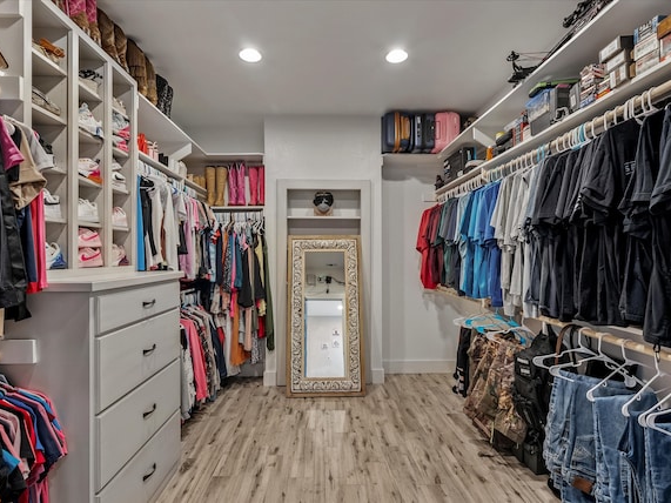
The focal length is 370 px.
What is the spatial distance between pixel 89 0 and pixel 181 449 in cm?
260

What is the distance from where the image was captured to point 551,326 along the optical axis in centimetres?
232

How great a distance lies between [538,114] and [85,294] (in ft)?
8.08

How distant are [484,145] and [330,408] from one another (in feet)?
8.19

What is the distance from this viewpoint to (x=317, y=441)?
8.14 ft

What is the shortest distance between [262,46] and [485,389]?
8.81ft

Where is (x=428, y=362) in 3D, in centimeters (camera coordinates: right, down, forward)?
(99, 119, 400)

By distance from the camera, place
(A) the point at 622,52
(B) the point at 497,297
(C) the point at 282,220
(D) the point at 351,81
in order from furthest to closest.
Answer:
(C) the point at 282,220 > (D) the point at 351,81 > (B) the point at 497,297 > (A) the point at 622,52

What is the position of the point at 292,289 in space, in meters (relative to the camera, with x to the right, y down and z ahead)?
(-0.41, 0.36, 3.48)

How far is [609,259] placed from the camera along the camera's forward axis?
1500 mm

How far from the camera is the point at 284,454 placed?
232cm

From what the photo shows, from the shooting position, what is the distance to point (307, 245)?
358 cm

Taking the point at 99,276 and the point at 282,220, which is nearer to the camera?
the point at 99,276

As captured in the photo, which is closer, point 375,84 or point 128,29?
point 128,29

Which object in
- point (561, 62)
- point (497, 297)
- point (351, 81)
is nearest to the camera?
point (561, 62)

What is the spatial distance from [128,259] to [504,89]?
315cm

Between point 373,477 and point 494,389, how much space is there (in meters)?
0.93

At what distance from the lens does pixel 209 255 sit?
336 centimetres

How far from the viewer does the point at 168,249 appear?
8.72ft

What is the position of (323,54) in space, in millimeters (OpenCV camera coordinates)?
(-81, -1352, 2564)

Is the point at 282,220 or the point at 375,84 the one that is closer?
the point at 375,84

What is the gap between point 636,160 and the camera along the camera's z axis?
4.45ft

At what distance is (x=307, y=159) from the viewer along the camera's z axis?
370 cm
